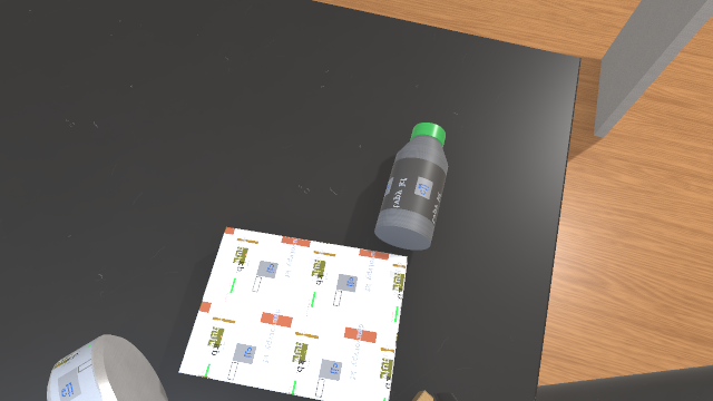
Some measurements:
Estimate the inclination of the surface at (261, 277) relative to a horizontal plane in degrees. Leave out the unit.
0
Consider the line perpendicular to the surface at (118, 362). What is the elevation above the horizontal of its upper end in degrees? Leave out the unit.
0
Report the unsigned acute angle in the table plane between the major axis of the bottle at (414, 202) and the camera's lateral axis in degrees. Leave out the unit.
74
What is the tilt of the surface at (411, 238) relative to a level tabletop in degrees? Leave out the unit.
90
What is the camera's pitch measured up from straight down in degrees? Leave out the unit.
25
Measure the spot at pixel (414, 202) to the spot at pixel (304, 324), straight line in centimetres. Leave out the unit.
13
